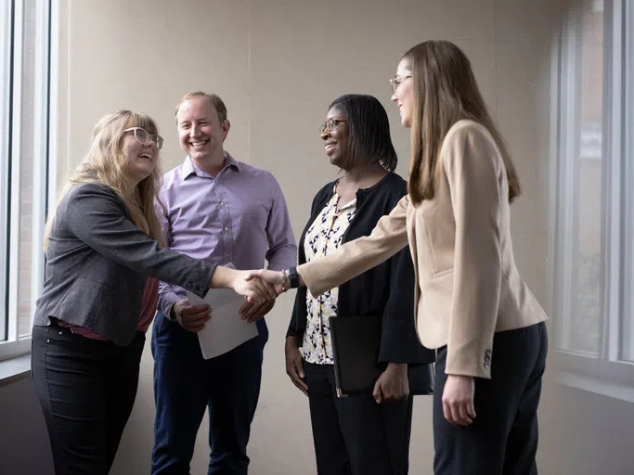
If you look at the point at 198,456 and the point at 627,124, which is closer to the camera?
the point at 627,124

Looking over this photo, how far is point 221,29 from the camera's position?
3.87m

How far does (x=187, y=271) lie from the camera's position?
7.58 feet

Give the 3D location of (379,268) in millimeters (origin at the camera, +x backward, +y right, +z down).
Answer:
(-2230, 185, 92)

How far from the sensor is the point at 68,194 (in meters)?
2.20

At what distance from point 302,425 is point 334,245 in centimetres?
185

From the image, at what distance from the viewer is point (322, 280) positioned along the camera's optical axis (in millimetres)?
2164

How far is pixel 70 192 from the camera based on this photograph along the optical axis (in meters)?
2.20

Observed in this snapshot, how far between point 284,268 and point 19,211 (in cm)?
135

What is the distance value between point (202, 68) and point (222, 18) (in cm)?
28

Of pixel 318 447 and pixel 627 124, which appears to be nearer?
pixel 318 447

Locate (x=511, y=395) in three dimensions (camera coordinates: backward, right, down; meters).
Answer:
(-1.50, 0.39, 0.32)

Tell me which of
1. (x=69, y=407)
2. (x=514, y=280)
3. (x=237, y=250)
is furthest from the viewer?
(x=237, y=250)

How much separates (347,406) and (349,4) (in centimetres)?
245

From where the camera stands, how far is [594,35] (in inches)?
132

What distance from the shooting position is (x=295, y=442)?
387cm

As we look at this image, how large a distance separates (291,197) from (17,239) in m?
1.34

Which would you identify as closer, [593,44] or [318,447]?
[318,447]

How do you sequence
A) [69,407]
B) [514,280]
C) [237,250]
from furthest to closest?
1. [237,250]
2. [69,407]
3. [514,280]

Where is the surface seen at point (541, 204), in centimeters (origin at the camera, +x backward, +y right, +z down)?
(-396, 118, -17)

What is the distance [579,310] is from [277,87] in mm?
1851

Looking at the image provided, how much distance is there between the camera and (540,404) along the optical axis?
3872 mm

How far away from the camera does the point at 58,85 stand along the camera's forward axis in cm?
377
